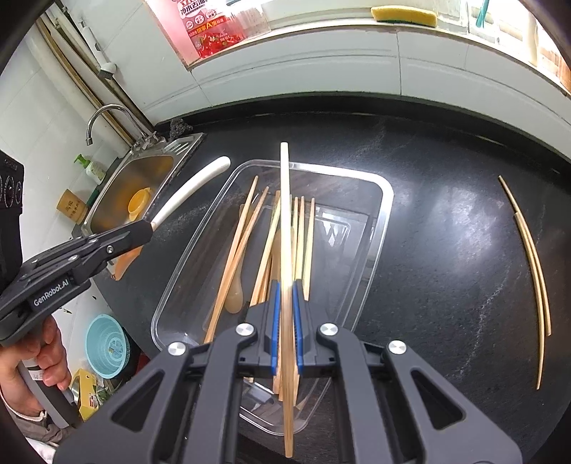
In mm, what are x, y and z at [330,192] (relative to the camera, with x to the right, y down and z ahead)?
(51, -50, 253)

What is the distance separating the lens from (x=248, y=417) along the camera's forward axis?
0.17 meters

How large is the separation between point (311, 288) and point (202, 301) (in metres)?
0.14

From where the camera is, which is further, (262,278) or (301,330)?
(262,278)

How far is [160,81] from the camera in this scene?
1.365 ft

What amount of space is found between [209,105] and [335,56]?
1.143ft

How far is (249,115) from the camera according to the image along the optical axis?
446 mm

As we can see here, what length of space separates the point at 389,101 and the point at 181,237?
415mm

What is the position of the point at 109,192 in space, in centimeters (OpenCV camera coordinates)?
(-65.7, -15.3, 59.7)

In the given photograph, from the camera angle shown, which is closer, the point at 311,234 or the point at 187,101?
the point at 311,234

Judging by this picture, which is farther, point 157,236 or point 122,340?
point 122,340

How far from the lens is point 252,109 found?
42.5 cm

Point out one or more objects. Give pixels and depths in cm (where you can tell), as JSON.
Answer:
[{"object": "teal basket", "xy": [105, 346]}, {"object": "wooden spoon", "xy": [237, 285], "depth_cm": 24.1}, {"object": "single chopstick", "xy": [284, 213], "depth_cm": 14.7}]

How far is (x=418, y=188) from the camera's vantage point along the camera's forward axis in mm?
239

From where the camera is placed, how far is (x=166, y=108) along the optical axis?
51.7 cm

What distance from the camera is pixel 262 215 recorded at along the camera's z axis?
288mm

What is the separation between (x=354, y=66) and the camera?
26.9 cm

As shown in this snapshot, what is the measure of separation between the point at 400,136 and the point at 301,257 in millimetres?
249
